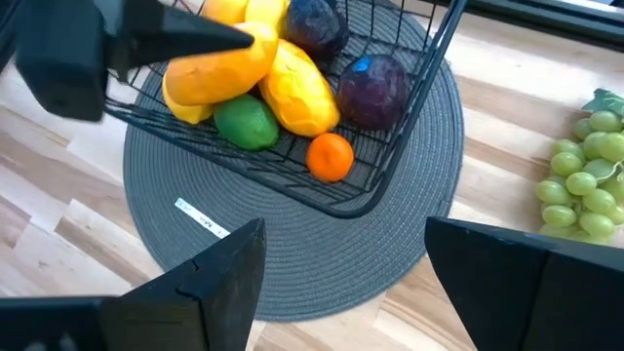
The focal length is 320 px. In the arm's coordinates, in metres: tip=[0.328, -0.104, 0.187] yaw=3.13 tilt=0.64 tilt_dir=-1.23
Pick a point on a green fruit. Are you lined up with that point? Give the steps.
Green fruit: pixel (246, 122)
Spot straight below the gripper: (382, 243)
Gap right in the image ~ -0.117 m
Gap up in the image ~ 0.111 m
Image right, in the arm's axes = (cos(yaw), sin(yaw)) = (cos(3.13), sin(3.13)) = (-1.000, 0.012)
Image up, in the arm's axes = (-sin(yaw), cos(yaw)) = (-0.012, -1.000)
Move = gap right * image right + gap up * image up = -0.117 * (-1.000, 0.012) + 0.111 * (-0.012, -1.000) = (0.116, -0.112) m
Target = tip + move = (0.328, -0.104) + (0.116, -0.112) = (0.444, -0.216) m
Length of the move = sqrt(0.116**2 + (-0.112)**2) = 0.161 m
Lined up (within 0.02 m)? 0.161 >= 0.02, so no
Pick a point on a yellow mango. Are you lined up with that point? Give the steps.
Yellow mango: pixel (295, 89)
Spot straight below the gripper: (382, 243)
Gap right in the image ~ -0.067 m
Gap up in the image ~ 0.134 m
Image right, in the arm's axes = (cos(yaw), sin(yaw)) = (cos(3.13), sin(3.13)) = (-1.000, 0.012)
Image up, in the arm's axes = (-sin(yaw), cos(yaw)) = (-0.012, -1.000)
Move = gap right * image right + gap up * image up = -0.067 * (-1.000, 0.012) + 0.134 * (-0.012, -1.000) = (0.065, -0.135) m
Target = tip + move = (0.328, -0.104) + (0.065, -0.135) = (0.393, -0.239) m
Length of the move = sqrt(0.065**2 + (-0.135)**2) = 0.150 m
Lined up (within 0.02 m)? 0.150 >= 0.02, so no
